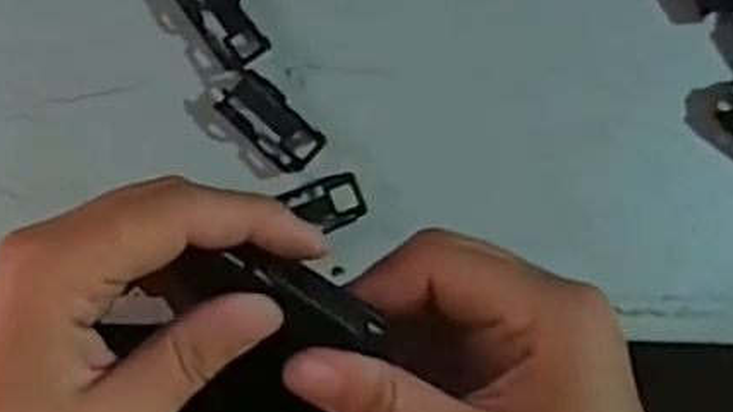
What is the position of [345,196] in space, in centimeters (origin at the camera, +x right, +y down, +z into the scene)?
(-0.8, -0.4, 35.1)

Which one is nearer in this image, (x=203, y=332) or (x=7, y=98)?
(x=203, y=332)

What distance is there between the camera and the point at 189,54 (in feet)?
1.152

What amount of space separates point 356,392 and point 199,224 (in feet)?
0.205

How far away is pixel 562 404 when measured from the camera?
25.8cm

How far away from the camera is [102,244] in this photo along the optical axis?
0.764ft

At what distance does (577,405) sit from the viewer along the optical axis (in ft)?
0.846

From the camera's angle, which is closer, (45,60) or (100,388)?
(100,388)

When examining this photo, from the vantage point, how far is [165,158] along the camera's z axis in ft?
1.144

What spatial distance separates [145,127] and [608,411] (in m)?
0.182

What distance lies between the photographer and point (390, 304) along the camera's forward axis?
274mm

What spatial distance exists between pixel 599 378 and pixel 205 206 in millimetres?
110

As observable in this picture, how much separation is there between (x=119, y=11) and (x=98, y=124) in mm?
43

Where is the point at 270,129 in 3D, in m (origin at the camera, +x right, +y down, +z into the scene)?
(-0.035, -0.028, 0.349)

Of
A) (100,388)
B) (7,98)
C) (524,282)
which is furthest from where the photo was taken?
(7,98)

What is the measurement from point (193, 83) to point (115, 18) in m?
0.038

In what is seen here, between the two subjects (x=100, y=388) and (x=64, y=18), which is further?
(x=64, y=18)

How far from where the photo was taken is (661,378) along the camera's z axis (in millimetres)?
1113

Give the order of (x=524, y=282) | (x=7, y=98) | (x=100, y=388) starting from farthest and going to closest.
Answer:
(x=7, y=98) > (x=524, y=282) > (x=100, y=388)

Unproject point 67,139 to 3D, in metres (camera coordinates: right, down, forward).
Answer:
(-0.108, -0.024, 0.338)

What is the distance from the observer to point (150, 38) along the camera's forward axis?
34.8 centimetres

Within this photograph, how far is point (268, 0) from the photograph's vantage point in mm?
366

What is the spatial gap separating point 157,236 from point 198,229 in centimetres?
1.1
